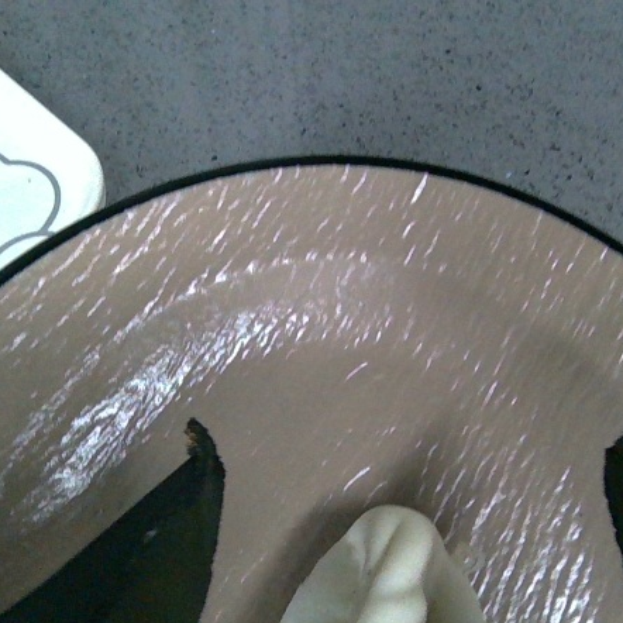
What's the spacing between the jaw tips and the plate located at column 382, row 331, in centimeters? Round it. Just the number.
6
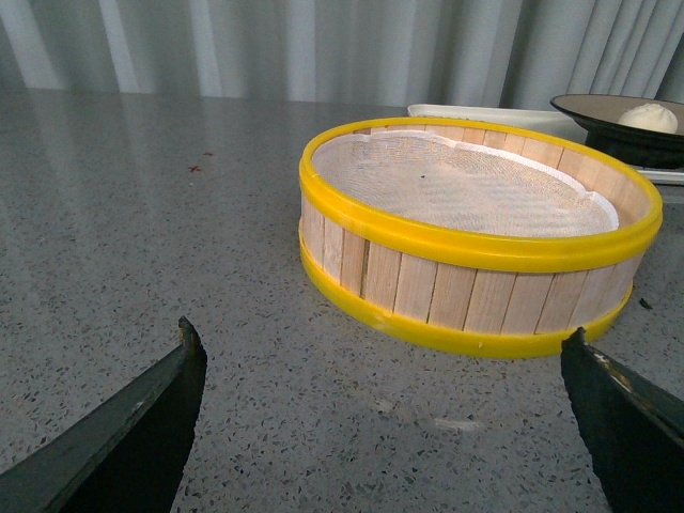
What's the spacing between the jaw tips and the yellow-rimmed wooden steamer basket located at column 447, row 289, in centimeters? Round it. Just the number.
10
